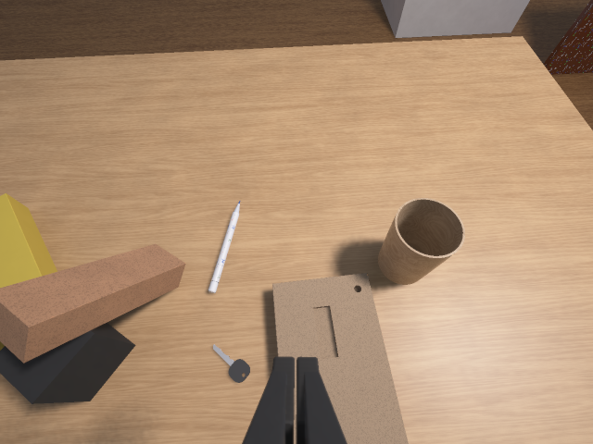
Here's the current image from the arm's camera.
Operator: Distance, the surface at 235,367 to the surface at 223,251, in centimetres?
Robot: Around 14 centimetres.
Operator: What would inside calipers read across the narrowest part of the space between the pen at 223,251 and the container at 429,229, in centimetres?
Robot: Around 20 centimetres.
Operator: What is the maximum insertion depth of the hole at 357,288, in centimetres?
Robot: Around 1 centimetre.
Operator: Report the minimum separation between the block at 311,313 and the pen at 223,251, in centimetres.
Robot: Around 7 centimetres.
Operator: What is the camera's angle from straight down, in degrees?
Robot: Around 29 deg.
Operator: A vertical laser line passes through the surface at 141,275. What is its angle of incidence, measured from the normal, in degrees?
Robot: Around 47 deg.
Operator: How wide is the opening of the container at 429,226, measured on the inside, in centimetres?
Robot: Around 7 centimetres.
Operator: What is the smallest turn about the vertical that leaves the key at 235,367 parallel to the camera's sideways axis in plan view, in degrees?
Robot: Around 40 deg.
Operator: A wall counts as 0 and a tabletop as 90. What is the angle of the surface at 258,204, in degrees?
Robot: Around 90 deg.
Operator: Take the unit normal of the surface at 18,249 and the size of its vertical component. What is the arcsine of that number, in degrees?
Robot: Around 90 deg.
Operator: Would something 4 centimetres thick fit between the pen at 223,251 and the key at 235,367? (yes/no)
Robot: Yes.
